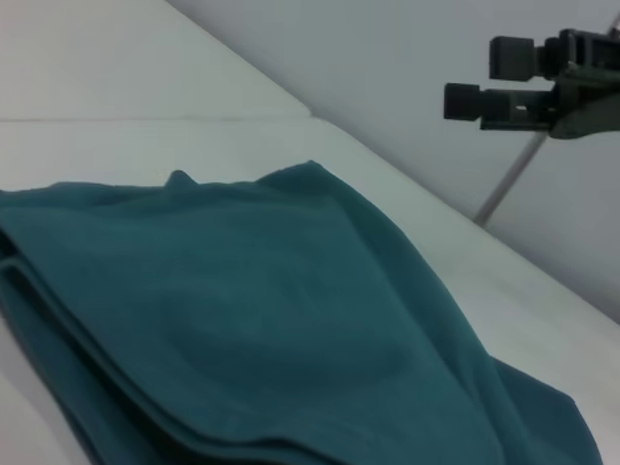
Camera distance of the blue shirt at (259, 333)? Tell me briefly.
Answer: Relative to the camera, the blue shirt at (259, 333) sits at a depth of 0.280 m.
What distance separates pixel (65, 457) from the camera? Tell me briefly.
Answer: The estimated depth of pixel (65, 457) from the camera is 0.262 m.
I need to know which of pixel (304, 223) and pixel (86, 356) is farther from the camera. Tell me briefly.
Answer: Between pixel (304, 223) and pixel (86, 356), the more distant from the lens is pixel (304, 223).
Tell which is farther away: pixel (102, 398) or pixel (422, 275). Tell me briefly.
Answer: Of the two, pixel (102, 398) and pixel (422, 275), the farther is pixel (422, 275).
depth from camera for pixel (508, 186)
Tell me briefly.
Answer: The distance from the camera to pixel (508, 186) is 0.749 m.
